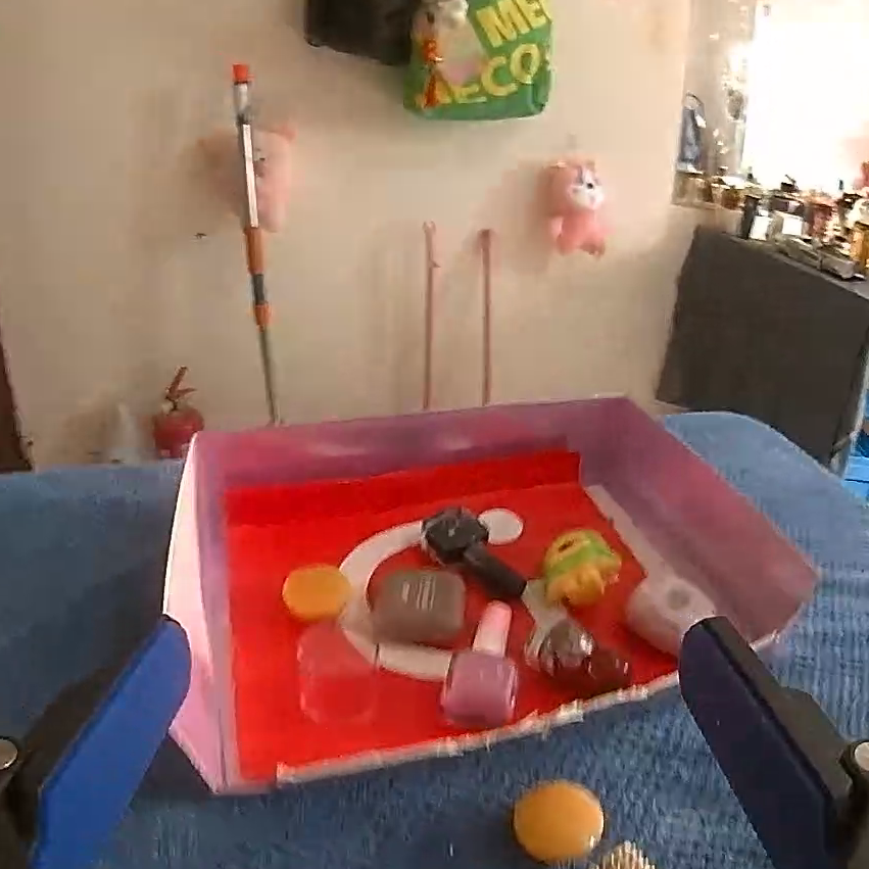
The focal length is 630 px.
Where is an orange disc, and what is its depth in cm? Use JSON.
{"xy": [315, 591], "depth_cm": 33.4}
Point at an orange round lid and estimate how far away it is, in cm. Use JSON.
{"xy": [557, 823], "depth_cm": 21.7}
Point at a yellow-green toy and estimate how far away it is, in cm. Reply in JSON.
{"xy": [580, 571], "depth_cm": 33.6}
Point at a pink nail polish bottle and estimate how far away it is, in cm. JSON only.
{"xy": [483, 683], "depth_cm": 27.8}
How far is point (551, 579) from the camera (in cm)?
34.8
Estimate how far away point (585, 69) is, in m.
1.309
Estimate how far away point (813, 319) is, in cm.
121.7
